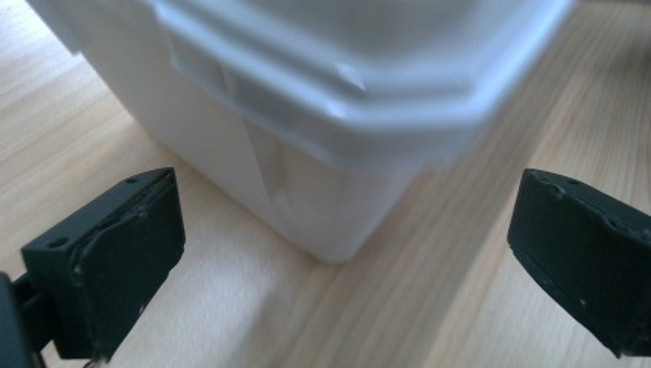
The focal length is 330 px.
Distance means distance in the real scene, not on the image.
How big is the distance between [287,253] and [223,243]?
0.110ft

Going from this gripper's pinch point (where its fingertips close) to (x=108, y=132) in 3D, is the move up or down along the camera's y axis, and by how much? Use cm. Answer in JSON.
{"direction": "up", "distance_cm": 3.3}

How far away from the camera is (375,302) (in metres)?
0.160

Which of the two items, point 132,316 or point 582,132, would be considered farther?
point 582,132

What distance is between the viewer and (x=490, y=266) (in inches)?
6.73

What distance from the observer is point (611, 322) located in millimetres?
61

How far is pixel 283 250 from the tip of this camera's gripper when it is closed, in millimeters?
73

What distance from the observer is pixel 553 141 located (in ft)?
0.686

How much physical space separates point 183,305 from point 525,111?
0.770 ft

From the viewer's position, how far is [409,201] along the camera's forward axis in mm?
186

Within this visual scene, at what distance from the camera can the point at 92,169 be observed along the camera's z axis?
0.185 meters

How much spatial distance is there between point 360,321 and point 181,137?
0.121 metres

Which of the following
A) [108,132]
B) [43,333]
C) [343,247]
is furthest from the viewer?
[108,132]

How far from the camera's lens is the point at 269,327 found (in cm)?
15.3

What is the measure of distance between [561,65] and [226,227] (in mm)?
259

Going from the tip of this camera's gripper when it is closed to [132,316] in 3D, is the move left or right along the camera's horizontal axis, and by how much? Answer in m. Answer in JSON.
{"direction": "left", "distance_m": 0.049}

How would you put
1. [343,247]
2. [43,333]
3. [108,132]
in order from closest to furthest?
[43,333] → [343,247] → [108,132]

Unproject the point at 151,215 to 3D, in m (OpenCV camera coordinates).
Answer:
(-0.038, 0.007, 0.072)

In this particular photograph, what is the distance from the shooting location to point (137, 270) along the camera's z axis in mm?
68

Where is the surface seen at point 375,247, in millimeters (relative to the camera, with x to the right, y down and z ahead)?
(26, 33, 173)

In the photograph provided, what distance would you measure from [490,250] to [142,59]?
0.583 ft

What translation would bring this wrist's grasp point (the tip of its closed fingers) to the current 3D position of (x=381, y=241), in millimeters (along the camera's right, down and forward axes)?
(19, 28, 63)

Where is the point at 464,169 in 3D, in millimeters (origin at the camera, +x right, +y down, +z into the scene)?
(82, -9, 196)

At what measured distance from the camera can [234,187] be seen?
0.544 feet

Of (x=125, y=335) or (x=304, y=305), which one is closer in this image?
(x=125, y=335)

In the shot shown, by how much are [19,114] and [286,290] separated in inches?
7.63
